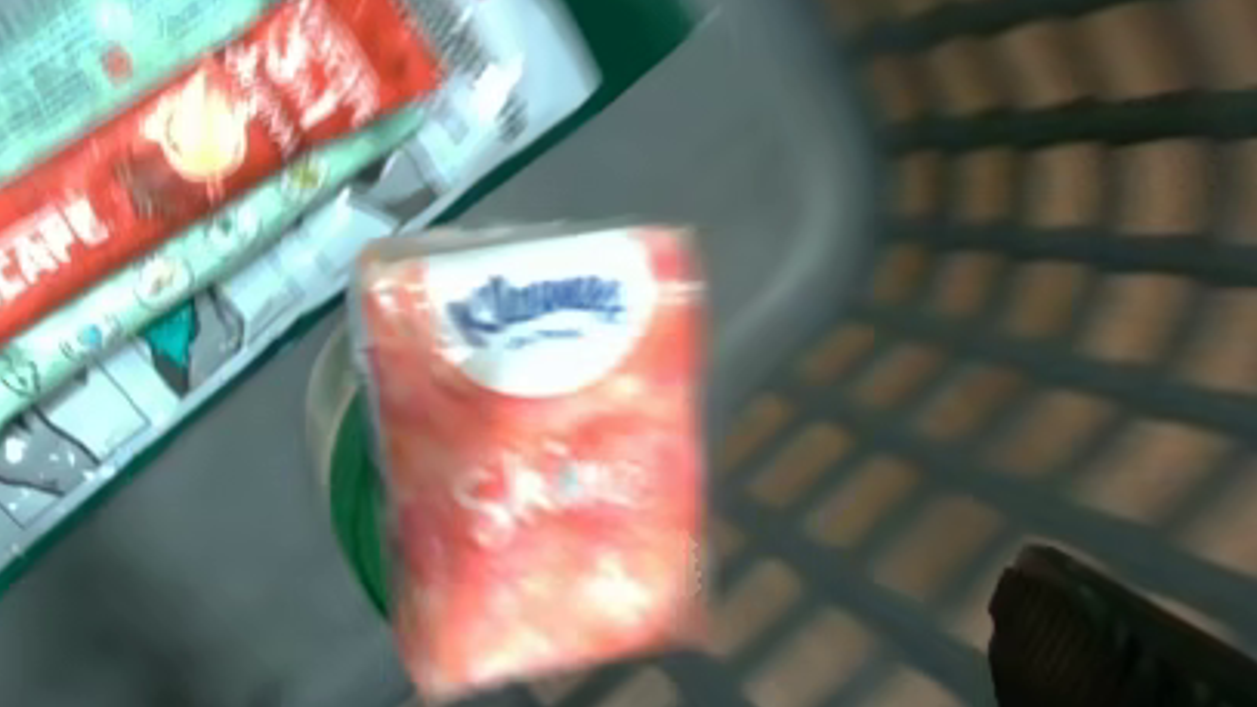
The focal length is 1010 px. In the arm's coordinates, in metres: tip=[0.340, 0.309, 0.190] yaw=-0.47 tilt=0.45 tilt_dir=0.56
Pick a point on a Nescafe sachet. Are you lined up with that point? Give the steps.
Nescafe sachet: at (78, 251)
Spot straight below the gripper: (375, 437)
Error right in the picture ≈ -0.051 m
Error up in the picture ≈ 0.025 m
Picture right, in the arm's axes = (cos(yaw), sin(yaw)) = (cos(-0.47), sin(-0.47)) = (0.892, -0.453)
Picture up, in the arm's axes = (-sin(yaw), cos(yaw)) = (0.453, 0.892)
Move = error right × picture right + error up × picture up = -0.051 × (0.892, -0.453) + 0.025 × (0.453, 0.892) = (-0.034, 0.045) m
Goal = tip + move = (0.340, 0.309) + (-0.034, 0.045) = (0.306, 0.354) m
Length of the move = √((-0.034)² + 0.045²) = 0.056 m
Lined up (within 0.02 m)? 0.056 ≥ 0.02, so no
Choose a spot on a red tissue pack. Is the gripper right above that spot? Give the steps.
Red tissue pack: at (535, 452)
Spot straight below the gripper: (375, 437)
Error right in the picture ≈ 0.025 m
Error up in the picture ≈ -0.003 m
Picture right, in the arm's axes = (cos(yaw), sin(yaw)) = (cos(-0.47), sin(-0.47)) = (0.892, -0.453)
Picture up, in the arm's axes = (-sin(yaw), cos(yaw)) = (0.453, 0.892)
Move = error right × picture right + error up × picture up = 0.025 × (0.892, -0.453) + (-0.003) × (0.453, 0.892) = (0.021, -0.014) m
Goal = tip + move = (0.340, 0.309) + (0.021, -0.014) = (0.361, 0.295) m
Length of the move = √(0.021² + (-0.014)²) = 0.025 m
Lined up (within 0.02 m)? 0.025 ≥ 0.02, so no
